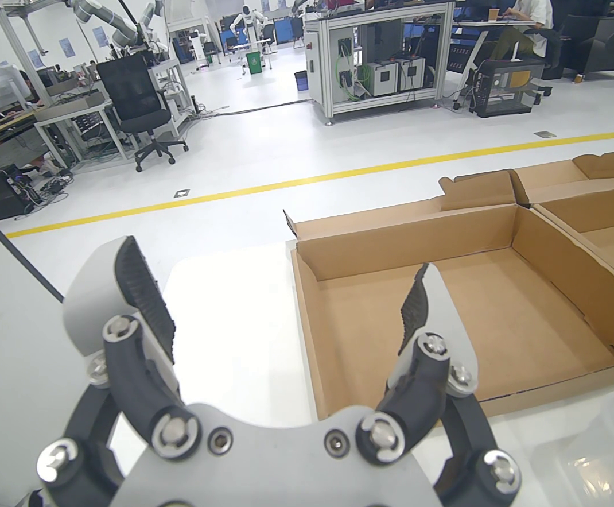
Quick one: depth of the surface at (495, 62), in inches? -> 91.0 in
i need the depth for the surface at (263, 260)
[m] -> 0.454 m
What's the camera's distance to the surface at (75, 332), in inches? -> 2.7 in
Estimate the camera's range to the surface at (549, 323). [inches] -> 12.6 in
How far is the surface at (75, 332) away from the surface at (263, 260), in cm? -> 38.5 cm
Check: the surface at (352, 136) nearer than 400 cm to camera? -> yes
